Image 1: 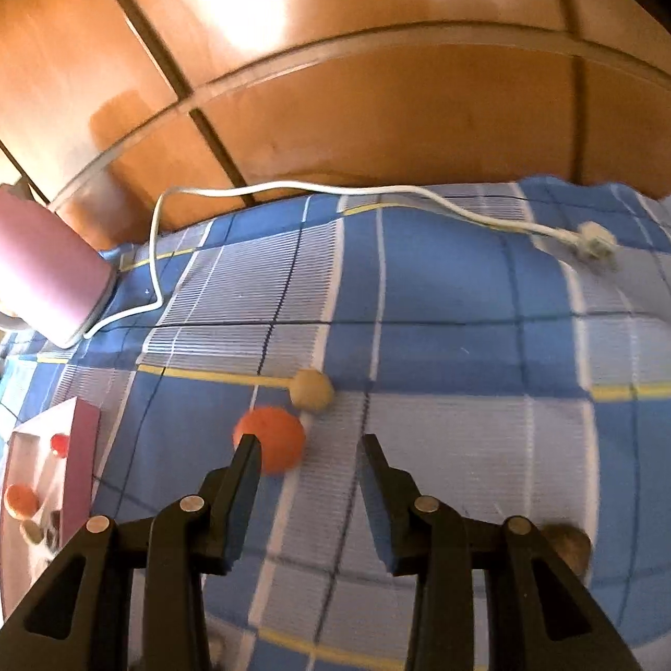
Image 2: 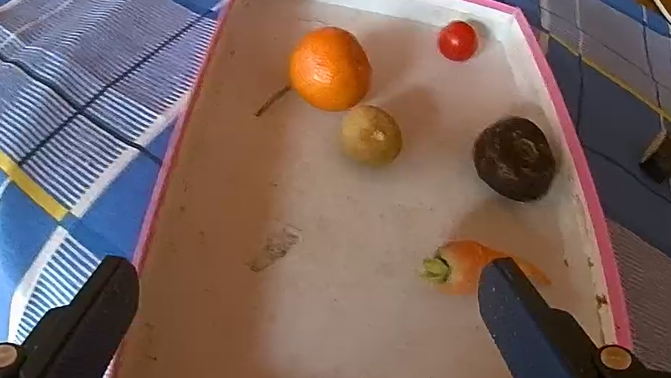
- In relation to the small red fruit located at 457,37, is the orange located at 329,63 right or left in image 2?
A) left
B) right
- A
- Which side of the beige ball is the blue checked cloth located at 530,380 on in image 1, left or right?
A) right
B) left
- A
